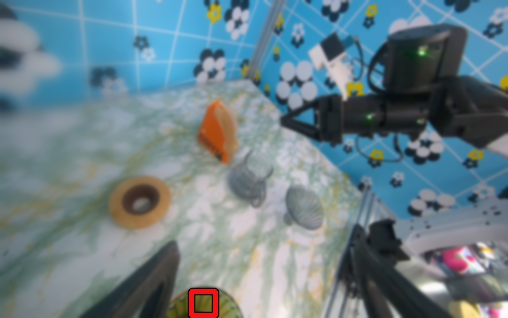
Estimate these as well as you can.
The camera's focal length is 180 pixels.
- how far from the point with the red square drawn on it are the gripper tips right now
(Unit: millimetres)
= 186
